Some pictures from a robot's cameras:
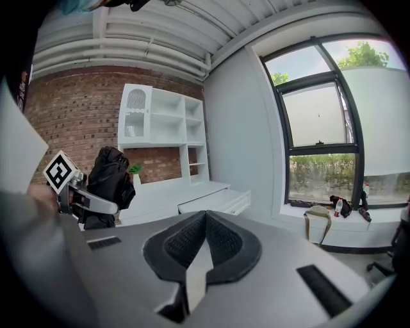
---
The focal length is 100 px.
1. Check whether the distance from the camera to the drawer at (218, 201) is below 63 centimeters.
No
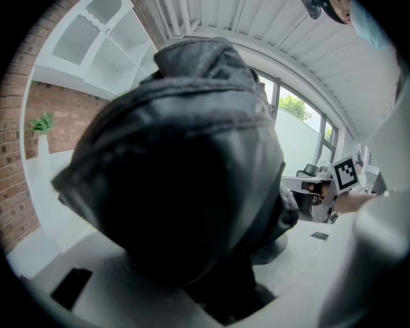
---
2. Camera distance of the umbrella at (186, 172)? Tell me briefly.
Depth: 5.7 centimeters.
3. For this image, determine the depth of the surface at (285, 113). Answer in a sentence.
The depth is 147.1 centimeters.
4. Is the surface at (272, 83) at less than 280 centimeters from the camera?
Yes
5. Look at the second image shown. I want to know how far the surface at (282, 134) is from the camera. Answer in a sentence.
That's 153.4 centimeters.
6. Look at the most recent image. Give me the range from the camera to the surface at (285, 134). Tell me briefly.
Estimated at 154.3 centimeters.
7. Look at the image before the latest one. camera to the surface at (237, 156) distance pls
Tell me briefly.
128.3 centimeters, roughly.
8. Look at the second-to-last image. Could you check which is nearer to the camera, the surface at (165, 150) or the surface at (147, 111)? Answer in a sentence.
The surface at (147, 111) is nearer.
